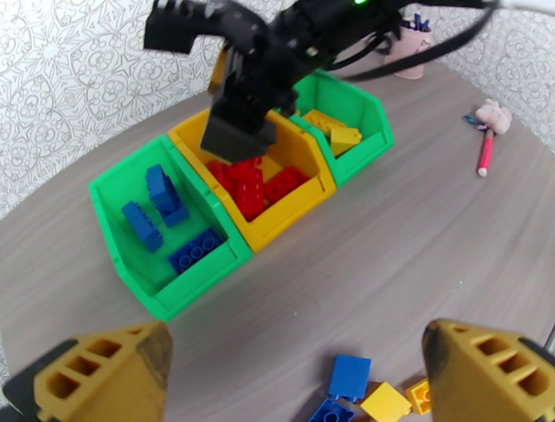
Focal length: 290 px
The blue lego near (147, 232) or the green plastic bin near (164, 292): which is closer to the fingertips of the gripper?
The green plastic bin
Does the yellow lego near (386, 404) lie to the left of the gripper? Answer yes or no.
No
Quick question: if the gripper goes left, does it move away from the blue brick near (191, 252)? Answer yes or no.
No
